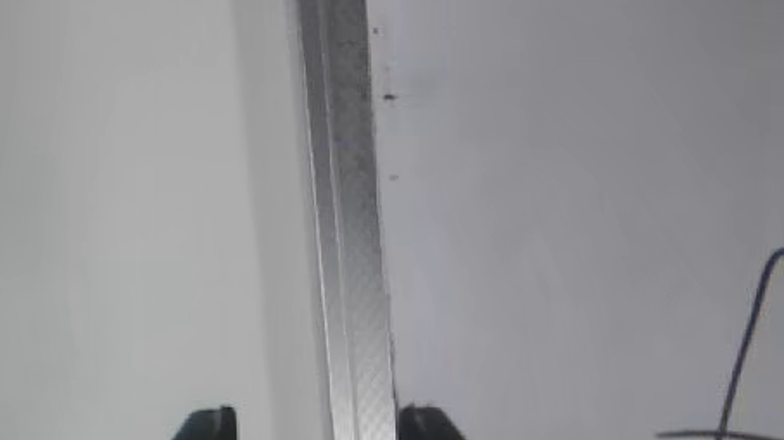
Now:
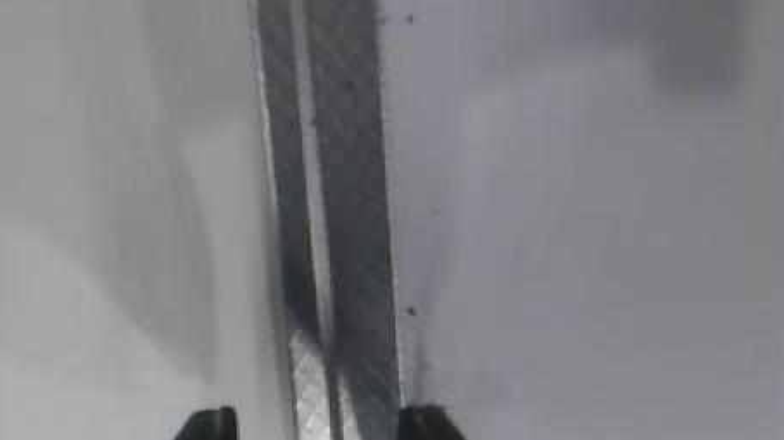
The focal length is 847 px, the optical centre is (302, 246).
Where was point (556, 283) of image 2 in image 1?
[470, 36]
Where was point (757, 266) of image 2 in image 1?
[592, 23]
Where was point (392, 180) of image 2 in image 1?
out of view
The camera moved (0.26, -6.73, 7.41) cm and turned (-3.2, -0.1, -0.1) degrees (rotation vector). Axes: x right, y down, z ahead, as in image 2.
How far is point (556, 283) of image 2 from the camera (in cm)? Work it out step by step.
Match in image 1: (470, 36)
Lens distortion: small
With the camera's turn undone = (470, 36) rotated by (3.2, 0.1, 0.1) degrees = (475, -15)
Disparity in y = -15 - 283 = -298 px
Pixels from centre = -15 - 246 = -261 px
Depth = (focal length * move down - pixels from centre * move ahead) / disparity = (847 * (-6.73) - (-261) * 7.41) / (-298) = (-5700.31 - (-1934.01)) / (-298) = -3766.3 / (-298) = 12.6 cm
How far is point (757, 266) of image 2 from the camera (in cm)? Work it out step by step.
Match in image 1: (592, 23)
Lens distortion: small
With the camera's turn undone = (592, 23) rotated by (3.2, 0.1, 0.1) degrees = (599, -28)
Disparity in y = -28 - 266 = -294 px
Pixels from centre = -28 - 246 = -274 px
Depth = (focal length * move down - pixels from centre * move ahead) / disparity = (847 * (-6.73) - (-274) * 7.41) / (-294) = (-5700.31 - (-2030.34)) / (-294) = -3669.97 / (-294) = 12.5 cm
